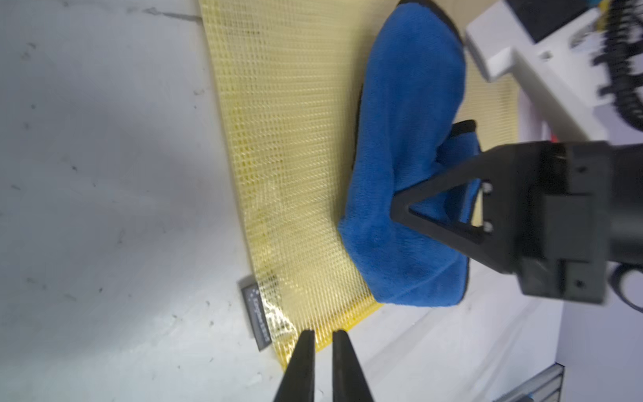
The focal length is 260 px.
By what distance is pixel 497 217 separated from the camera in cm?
13.8

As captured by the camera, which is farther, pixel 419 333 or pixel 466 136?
pixel 419 333

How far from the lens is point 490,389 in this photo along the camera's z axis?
36.0 cm

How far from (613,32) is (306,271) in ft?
0.67

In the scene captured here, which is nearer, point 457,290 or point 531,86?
point 531,86

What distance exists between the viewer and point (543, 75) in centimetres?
13.7

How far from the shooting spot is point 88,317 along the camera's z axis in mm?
113

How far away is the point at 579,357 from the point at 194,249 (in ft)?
2.63

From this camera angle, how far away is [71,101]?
10.3cm

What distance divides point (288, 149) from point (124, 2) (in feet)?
0.29

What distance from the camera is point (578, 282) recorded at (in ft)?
0.37

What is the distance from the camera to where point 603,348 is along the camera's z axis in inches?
20.78

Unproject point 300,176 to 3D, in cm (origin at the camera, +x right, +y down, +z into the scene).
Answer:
(-1.2, -1.4, 15.9)

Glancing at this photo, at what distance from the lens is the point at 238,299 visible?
0.15 metres

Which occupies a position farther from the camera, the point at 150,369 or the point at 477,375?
the point at 477,375

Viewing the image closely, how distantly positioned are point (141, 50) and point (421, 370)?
308 millimetres

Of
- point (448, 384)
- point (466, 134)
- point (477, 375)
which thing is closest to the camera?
point (466, 134)

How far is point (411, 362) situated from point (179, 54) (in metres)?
0.28

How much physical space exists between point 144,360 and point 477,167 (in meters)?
0.19

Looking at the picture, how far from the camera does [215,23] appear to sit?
12.6cm

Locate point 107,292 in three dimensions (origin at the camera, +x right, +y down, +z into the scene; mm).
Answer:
(-91, 36, 115)

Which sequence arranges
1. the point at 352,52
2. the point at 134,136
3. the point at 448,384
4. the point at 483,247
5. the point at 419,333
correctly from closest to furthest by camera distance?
the point at 134,136, the point at 483,247, the point at 352,52, the point at 419,333, the point at 448,384

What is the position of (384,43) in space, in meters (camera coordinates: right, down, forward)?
(0.038, -0.089, 0.156)
